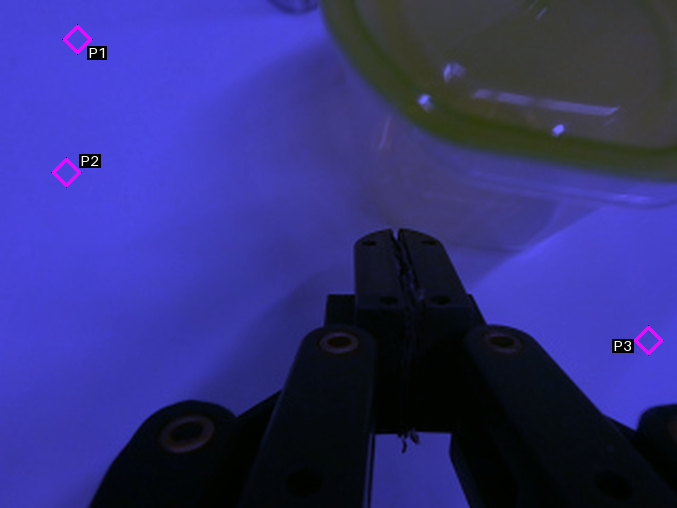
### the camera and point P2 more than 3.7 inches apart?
Yes

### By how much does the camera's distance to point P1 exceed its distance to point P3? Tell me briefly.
Around 1.4 inches, I think.

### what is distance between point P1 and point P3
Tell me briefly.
~8.8 inches

